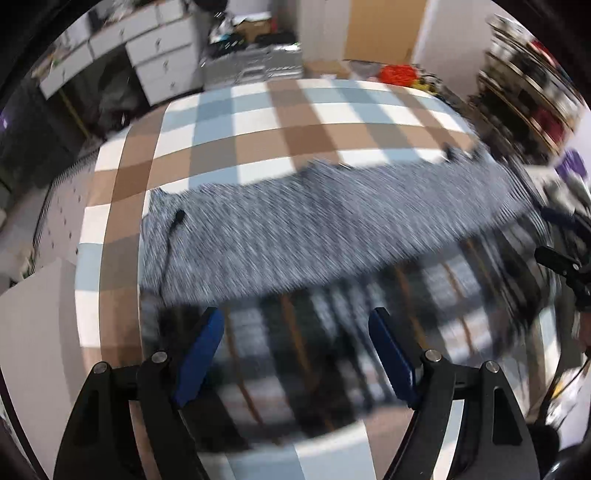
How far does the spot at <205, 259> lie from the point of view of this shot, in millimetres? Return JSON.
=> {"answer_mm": 191}
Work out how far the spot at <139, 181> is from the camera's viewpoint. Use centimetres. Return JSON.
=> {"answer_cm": 24.5}
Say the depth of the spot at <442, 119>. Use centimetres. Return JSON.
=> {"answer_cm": 33.7}
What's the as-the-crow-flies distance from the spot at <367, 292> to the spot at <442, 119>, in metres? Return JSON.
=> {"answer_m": 0.418}
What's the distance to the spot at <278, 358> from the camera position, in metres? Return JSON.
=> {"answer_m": 0.163}
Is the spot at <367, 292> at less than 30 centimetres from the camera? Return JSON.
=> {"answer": true}
